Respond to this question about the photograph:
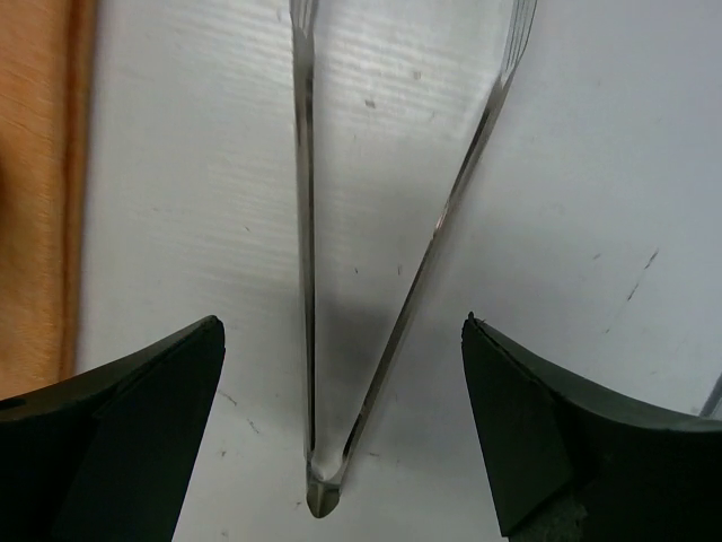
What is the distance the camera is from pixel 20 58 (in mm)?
179

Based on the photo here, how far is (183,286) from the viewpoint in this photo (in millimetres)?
213

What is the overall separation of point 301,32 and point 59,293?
16.6cm

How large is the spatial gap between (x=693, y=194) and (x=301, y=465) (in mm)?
229

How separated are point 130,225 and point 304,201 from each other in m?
0.084

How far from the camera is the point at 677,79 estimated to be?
0.177 m

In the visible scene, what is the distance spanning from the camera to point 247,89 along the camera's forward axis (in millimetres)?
188

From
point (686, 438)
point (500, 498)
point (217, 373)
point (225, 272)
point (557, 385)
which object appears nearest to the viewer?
point (686, 438)

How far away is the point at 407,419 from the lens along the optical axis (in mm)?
226

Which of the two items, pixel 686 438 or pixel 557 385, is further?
pixel 557 385

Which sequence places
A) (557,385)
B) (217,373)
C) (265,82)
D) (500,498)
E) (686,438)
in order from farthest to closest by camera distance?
(265,82), (217,373), (500,498), (557,385), (686,438)

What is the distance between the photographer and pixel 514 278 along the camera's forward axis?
200 millimetres

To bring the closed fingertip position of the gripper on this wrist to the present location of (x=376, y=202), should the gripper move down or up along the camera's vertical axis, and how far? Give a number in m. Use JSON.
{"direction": "up", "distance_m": 0.050}

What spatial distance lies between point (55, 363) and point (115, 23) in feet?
0.540

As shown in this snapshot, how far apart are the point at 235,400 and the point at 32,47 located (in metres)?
0.179

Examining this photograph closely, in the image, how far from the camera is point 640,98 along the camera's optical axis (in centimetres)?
18.0

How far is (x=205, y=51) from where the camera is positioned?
0.608 feet

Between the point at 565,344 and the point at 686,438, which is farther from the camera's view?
the point at 565,344

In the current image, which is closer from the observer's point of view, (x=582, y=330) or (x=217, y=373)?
(x=217, y=373)

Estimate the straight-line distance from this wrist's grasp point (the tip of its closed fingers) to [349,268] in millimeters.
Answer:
59

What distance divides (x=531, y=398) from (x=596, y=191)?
0.135 m

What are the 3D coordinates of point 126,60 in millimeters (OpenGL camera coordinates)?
(-100, 93, -187)

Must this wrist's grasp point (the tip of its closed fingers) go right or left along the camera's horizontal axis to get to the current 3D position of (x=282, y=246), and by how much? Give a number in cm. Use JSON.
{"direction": "left", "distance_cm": 3.0}

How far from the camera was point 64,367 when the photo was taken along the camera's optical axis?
0.226 m

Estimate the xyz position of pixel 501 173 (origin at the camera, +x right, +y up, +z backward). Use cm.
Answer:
(6.0, 4.5, -18.9)

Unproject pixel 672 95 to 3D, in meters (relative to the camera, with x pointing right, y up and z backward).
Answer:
(0.128, 0.075, -0.179)

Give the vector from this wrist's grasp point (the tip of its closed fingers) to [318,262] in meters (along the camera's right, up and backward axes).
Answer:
(-0.013, 0.024, -0.056)
